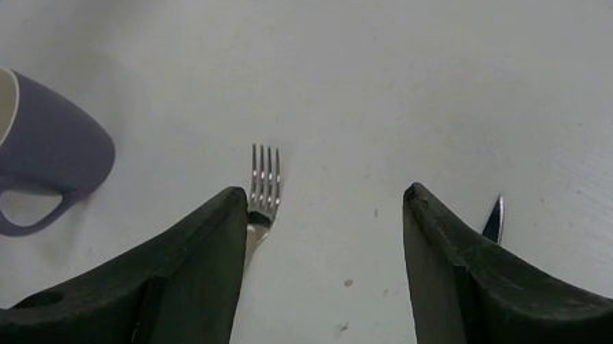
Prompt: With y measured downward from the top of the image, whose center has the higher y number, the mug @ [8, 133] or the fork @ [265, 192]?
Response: The fork

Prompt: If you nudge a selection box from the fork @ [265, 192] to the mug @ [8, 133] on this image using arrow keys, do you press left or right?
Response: Left

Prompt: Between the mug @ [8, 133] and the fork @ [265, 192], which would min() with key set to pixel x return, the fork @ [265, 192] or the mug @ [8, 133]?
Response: The mug

